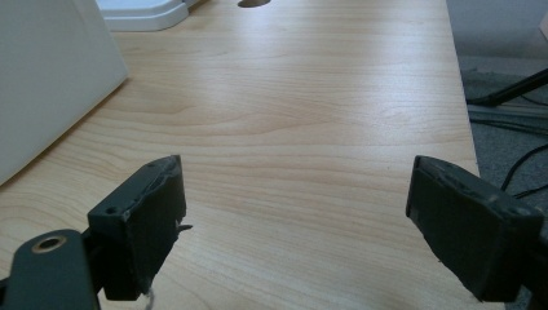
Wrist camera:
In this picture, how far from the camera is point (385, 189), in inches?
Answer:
approx. 5.8 in
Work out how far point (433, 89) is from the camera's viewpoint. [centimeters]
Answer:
approx. 20.8 cm
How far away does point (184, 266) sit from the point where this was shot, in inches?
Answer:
approx. 5.2 in
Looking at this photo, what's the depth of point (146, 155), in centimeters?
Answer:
approx. 19.3 cm
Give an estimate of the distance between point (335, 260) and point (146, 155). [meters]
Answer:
approx. 0.142 m
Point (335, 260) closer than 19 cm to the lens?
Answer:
yes
